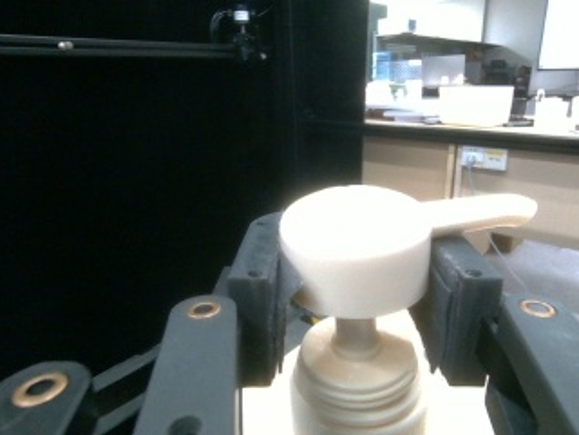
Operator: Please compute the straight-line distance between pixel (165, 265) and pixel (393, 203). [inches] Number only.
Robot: 50.4
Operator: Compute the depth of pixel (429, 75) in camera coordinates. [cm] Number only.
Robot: 508.5
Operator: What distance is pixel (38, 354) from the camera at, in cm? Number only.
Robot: 109.0
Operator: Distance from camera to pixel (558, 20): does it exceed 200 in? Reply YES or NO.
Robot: NO
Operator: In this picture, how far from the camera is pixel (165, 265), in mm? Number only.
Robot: 1291
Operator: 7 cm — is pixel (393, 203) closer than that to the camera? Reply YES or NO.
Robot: NO
